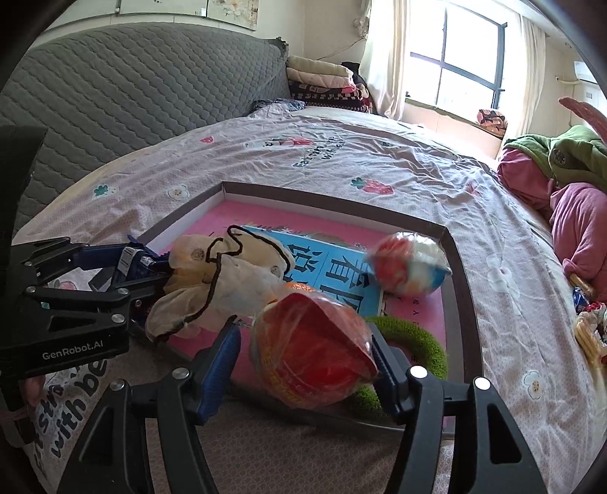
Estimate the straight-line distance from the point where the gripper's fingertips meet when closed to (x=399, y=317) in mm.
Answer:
88

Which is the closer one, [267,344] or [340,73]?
[267,344]

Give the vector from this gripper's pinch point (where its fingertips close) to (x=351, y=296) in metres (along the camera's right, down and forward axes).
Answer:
(0.041, -0.011, 0.059)

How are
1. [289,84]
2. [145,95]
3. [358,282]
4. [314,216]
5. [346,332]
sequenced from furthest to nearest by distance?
[289,84] → [145,95] → [314,216] → [358,282] → [346,332]

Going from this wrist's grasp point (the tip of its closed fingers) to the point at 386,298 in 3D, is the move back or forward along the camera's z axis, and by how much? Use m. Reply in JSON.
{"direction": "forward", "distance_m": 0.057}

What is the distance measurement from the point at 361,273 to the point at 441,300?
80mm

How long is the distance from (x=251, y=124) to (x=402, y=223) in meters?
0.652

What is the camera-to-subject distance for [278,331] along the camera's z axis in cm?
8.7

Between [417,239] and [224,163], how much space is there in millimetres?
387

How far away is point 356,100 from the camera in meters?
1.428

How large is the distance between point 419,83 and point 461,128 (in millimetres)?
951

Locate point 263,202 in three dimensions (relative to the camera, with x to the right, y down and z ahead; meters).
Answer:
(-0.050, -0.084, 0.296)

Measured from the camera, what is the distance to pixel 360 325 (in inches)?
3.51

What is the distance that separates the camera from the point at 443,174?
46.0 centimetres

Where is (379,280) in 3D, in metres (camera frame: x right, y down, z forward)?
(0.063, 0.012, 0.181)

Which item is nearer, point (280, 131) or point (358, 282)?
point (358, 282)

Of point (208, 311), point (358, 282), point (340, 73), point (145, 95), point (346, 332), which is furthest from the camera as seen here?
point (340, 73)

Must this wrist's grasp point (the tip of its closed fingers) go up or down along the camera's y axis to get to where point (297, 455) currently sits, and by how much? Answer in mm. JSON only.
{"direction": "down", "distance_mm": 69}

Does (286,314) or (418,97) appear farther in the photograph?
(418,97)

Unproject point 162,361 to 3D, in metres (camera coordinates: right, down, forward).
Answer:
(-0.097, 0.067, 0.133)

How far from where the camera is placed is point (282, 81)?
4.256 feet

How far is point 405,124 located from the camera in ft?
3.874

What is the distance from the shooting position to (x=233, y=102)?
93.8cm

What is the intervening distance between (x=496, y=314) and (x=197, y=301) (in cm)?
26.5

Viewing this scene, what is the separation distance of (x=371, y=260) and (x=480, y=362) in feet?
0.378

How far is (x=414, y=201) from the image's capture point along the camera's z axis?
34.6cm

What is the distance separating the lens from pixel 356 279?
0.668ft
